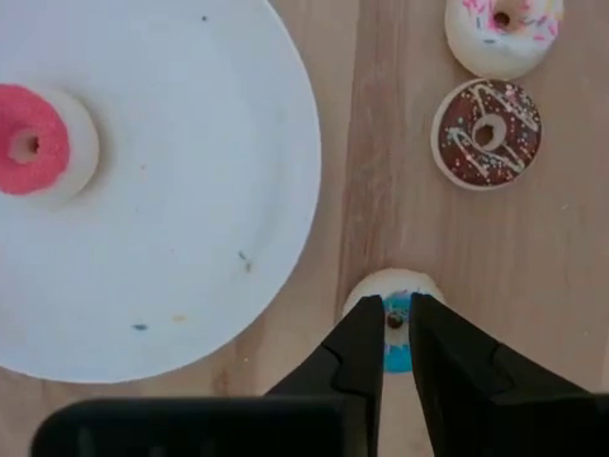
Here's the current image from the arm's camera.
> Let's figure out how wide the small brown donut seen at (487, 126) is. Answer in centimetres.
Approximately 4.7cm.
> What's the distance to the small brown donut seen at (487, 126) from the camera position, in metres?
The depth is 0.183m.
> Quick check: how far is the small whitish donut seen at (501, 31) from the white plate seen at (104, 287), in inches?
It comes to 8.1in.
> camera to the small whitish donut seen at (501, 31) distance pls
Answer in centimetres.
Roughly 17.2cm.
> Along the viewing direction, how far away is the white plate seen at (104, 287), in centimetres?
It's roughly 18.2cm from the lens.
